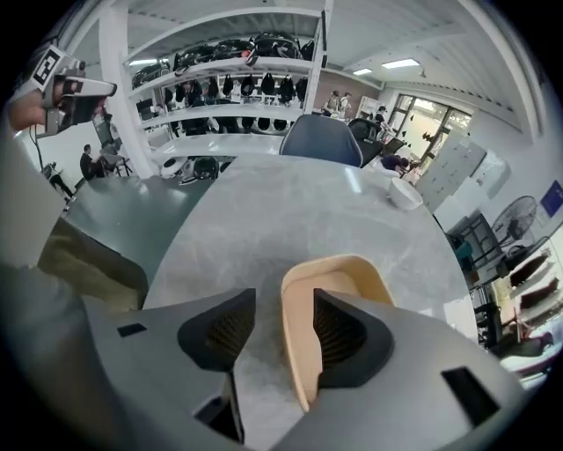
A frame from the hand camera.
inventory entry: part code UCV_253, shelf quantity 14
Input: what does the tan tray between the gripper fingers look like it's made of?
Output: probably plastic
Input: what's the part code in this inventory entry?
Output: UCV_253
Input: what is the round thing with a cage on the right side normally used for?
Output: it's a fan, used for blowing air to cool people or a room.
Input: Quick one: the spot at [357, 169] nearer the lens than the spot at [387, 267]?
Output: No.
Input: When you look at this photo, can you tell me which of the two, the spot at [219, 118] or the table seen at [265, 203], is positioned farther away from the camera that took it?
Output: The spot at [219, 118], it's more distant.
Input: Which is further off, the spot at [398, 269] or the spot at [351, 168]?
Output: The spot at [351, 168] is further away.
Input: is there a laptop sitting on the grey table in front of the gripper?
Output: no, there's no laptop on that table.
